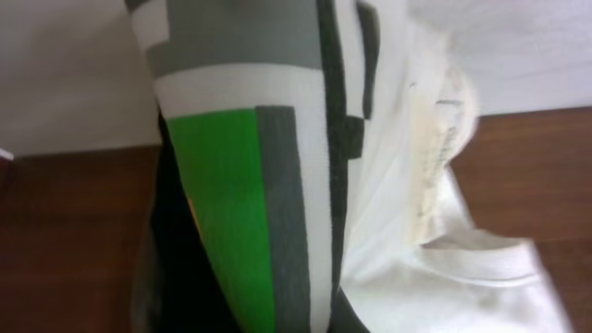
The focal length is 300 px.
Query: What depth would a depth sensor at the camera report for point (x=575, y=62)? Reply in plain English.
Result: Depth: 280 mm.
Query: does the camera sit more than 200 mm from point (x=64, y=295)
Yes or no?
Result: Yes
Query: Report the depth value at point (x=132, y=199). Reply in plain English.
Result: 337 mm from the camera.
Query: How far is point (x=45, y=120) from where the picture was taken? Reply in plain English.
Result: It's 297 mm away.
